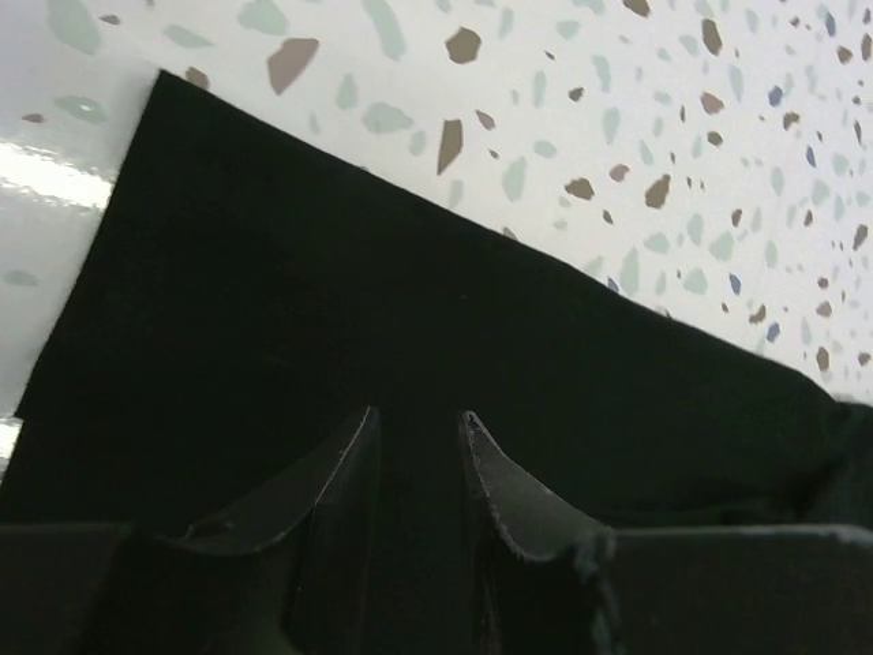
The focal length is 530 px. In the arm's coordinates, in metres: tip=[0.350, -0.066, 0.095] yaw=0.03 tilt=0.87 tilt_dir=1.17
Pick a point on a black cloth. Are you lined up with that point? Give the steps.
Black cloth: pixel (265, 292)
Spot straight below the gripper: (335, 377)
Offset right in the image: about -0.027 m
Offset up in the image: about 0.036 m
Image right, in the arm's axes = (cos(yaw), sin(yaw)) = (cos(0.03), sin(0.03)) = (1.000, 0.030)
Image up, in the arm's axes = (-sin(yaw), cos(yaw)) = (-0.030, 1.000)
Move = offset right * image right + offset up * image up = -0.027 * (1.000, 0.030) + 0.036 * (-0.030, 1.000) = (-0.028, 0.035) m
Target = tip + move = (0.350, -0.066) + (-0.028, 0.035) = (0.322, -0.031) m
Length of the move = sqrt((-0.028)^2 + 0.035^2) = 0.045 m
Lined up (within 0.02 m)? 0.045 >= 0.02, so no
